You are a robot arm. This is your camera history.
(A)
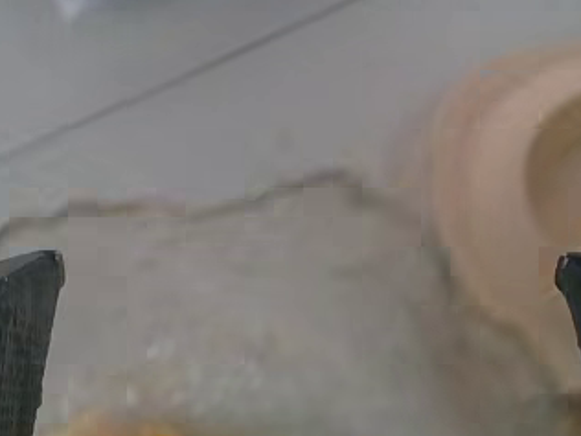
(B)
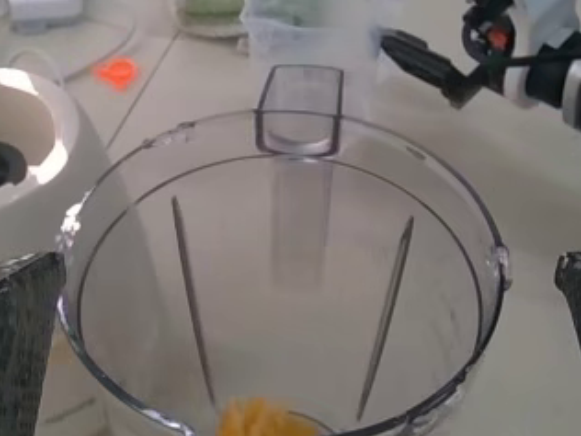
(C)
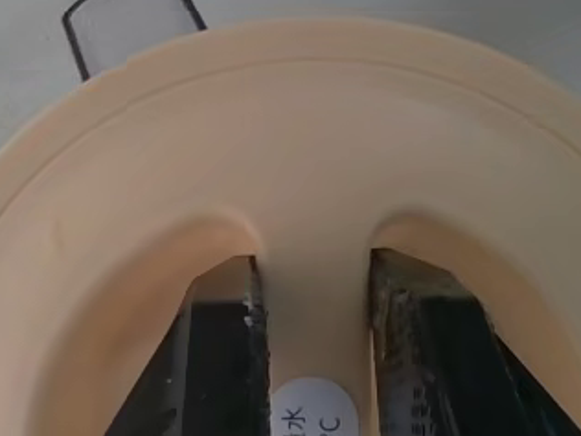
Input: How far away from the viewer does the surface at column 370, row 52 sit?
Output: Seen from the camera, the surface at column 370, row 52 lies at a depth of 10.7 cm.
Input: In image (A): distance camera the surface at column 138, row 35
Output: The range from the camera to the surface at column 138, row 35 is 31.0 cm.
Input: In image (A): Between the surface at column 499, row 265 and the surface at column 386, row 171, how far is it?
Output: Taking depth into account, the surface at column 386, row 171 and the surface at column 499, row 265 are 6.4 cm apart.
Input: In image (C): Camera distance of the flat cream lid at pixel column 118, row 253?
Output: The flat cream lid at pixel column 118, row 253 has a depth from the camera of 10.0 cm.
